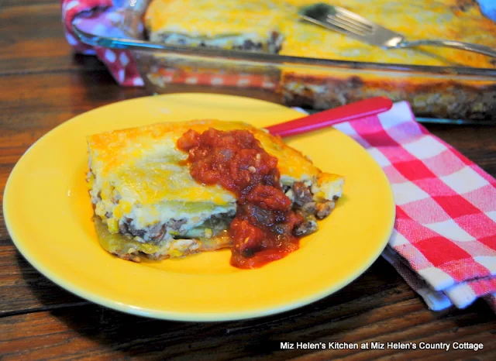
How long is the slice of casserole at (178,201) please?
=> About 127 mm.
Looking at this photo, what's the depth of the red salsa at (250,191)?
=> About 369 mm.
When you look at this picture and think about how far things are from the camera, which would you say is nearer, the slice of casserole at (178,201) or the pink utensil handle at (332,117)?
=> The slice of casserole.
